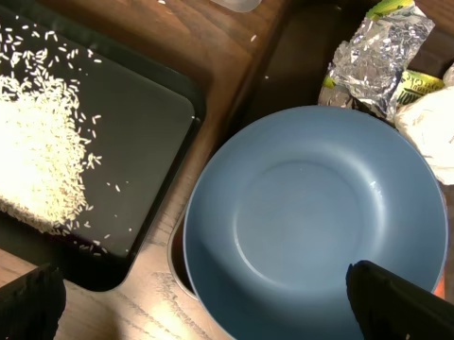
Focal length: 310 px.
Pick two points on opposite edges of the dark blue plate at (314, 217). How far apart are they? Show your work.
True size ~ 19.8 cm
Edges: (184, 222), (447, 222)
Apparent size = 447 - 184 = 263 px
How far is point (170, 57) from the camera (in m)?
0.271
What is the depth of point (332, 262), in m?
0.281
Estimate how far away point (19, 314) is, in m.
0.074
